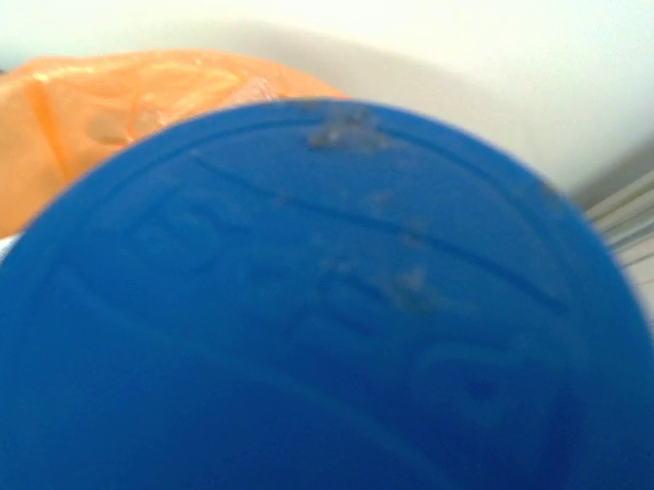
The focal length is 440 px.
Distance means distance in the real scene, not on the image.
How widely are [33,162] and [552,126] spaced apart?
1.752 ft

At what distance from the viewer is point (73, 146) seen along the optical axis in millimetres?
211

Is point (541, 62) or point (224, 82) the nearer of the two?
point (224, 82)

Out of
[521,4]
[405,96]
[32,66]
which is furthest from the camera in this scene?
[405,96]

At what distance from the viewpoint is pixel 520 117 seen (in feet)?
1.698

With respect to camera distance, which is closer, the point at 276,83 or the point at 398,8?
the point at 276,83

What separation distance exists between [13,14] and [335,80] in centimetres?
35.9

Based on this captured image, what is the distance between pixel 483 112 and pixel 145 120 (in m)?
0.422

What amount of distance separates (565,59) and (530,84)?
0.041 meters

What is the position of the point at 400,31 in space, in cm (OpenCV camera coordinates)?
(7.4, -21.5, 43.2)

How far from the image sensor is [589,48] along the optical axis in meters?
0.426

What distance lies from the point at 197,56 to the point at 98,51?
38.4 centimetres

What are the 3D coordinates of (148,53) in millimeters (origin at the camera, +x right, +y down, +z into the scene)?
(-81, -87, 193)

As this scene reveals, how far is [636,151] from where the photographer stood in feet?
1.783

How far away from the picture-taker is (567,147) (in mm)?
553

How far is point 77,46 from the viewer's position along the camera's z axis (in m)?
0.490

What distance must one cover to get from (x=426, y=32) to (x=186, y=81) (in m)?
0.315

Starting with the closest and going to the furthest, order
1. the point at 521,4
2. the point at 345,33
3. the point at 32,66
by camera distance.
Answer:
1. the point at 32,66
2. the point at 521,4
3. the point at 345,33

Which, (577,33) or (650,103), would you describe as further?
(650,103)

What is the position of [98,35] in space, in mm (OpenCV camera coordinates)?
(-255, -234, 473)

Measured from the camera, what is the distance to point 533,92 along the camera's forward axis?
482 mm

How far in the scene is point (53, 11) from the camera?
452mm

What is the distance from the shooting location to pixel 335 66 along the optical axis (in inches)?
18.86
